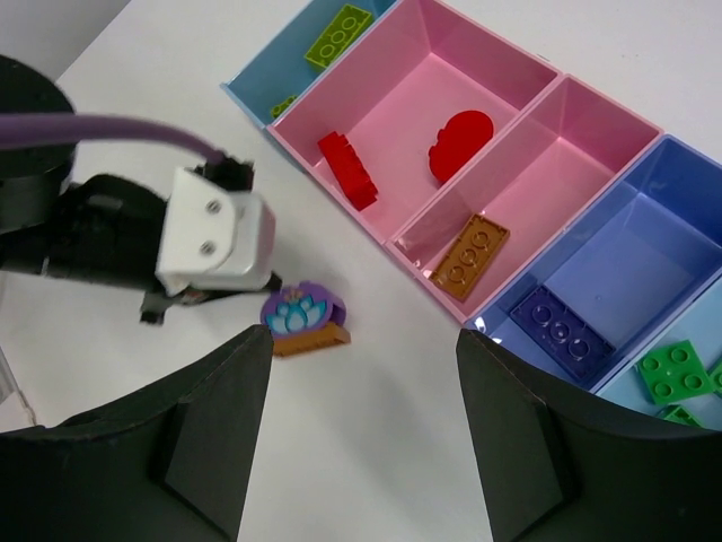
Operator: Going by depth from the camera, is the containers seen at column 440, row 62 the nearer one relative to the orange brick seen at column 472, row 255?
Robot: No.
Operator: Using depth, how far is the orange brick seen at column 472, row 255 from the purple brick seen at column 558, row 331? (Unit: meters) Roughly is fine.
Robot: 0.08 meters.
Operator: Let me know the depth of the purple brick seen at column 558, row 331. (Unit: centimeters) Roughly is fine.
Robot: 30 centimeters.
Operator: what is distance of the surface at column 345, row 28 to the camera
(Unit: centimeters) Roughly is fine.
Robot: 39 centimeters.
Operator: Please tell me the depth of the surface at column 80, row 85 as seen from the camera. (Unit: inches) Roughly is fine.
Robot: 23 inches.
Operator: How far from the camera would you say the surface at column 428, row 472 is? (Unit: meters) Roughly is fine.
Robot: 0.31 meters.
